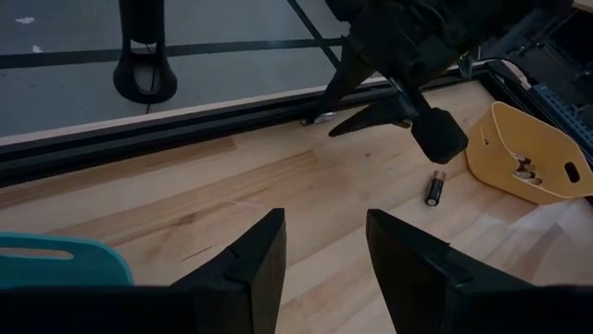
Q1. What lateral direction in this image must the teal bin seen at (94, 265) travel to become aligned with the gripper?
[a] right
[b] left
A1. a

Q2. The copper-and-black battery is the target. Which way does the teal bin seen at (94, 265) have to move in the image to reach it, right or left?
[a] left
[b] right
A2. b

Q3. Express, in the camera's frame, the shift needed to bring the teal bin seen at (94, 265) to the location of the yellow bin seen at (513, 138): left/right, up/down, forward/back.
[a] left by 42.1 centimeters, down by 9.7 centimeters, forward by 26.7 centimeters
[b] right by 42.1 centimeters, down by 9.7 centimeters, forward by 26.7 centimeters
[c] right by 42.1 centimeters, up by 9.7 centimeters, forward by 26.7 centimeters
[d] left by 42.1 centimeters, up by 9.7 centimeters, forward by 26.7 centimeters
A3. c

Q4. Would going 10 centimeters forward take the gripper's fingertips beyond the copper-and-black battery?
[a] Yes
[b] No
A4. b

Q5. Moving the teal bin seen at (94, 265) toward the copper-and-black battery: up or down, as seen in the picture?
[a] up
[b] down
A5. a

